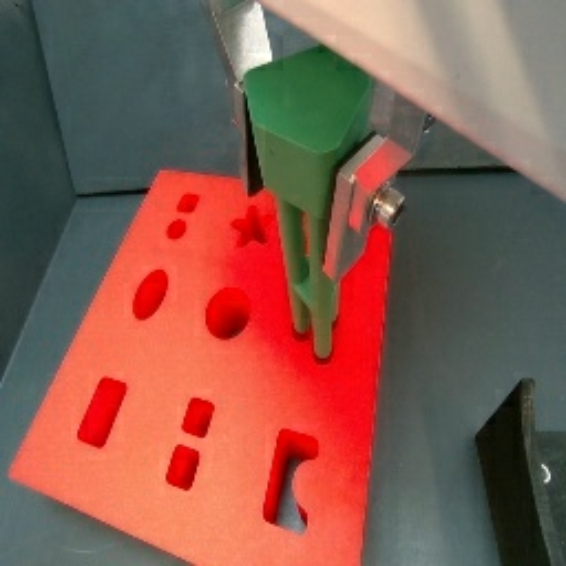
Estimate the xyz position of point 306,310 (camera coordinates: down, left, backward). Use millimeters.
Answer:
(12, -18, -211)

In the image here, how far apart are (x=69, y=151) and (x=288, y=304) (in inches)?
12.91

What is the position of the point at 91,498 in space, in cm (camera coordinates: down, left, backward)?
(10.0, 11.6, -21.5)

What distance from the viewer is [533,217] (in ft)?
1.071

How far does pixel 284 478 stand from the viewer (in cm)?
24.6

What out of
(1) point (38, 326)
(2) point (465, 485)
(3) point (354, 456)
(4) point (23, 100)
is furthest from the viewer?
(4) point (23, 100)

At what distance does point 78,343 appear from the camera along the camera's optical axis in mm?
268

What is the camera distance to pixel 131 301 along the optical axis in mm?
280

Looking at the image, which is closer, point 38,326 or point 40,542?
point 40,542

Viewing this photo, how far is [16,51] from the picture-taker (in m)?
0.365

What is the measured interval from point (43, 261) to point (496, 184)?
483 mm

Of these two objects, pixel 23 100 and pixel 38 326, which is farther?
pixel 23 100

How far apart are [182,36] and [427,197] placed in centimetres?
29.1

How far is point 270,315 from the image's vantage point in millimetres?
257

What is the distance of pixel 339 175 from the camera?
10.6 centimetres

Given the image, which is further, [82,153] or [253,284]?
[82,153]

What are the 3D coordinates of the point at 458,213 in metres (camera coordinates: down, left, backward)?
(-0.053, -0.181, -0.341)

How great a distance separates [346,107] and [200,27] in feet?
1.057

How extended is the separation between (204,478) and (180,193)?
20.1 centimetres

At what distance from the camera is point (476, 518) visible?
0.227m

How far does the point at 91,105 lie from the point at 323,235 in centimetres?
37.9

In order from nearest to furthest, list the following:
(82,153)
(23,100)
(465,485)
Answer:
(465,485) < (23,100) < (82,153)

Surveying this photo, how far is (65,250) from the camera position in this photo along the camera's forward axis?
388mm
